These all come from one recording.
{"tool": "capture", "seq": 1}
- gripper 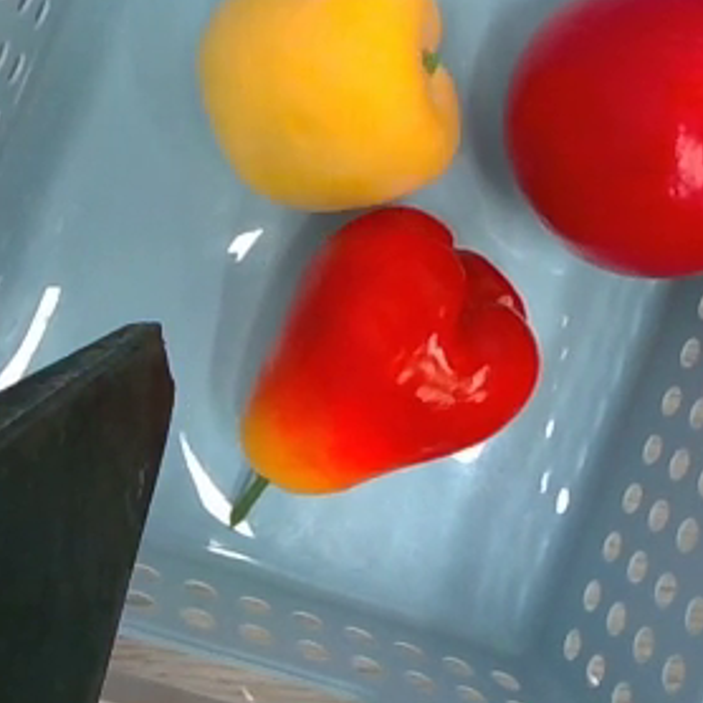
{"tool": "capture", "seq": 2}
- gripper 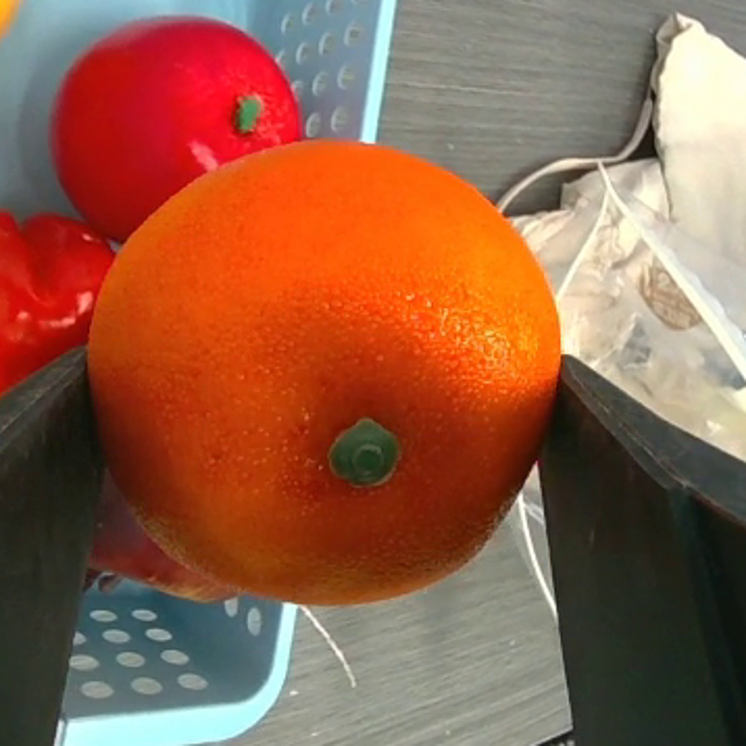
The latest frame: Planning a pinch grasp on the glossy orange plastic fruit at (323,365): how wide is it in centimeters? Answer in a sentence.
Measured across, the glossy orange plastic fruit at (323,365) comes to 7.2 centimetres.

